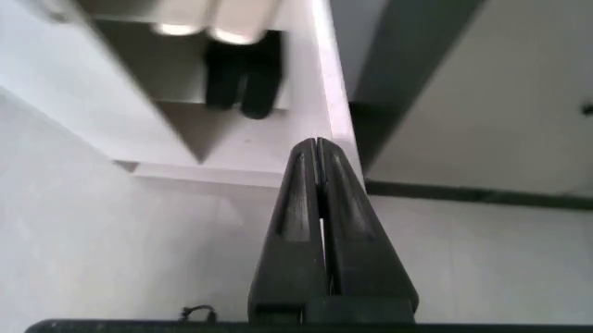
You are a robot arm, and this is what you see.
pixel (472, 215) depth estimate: 100.1 centimetres
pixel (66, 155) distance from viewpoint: 104.6 centimetres
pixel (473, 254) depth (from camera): 96.9 centimetres
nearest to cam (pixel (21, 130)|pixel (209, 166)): pixel (209, 166)
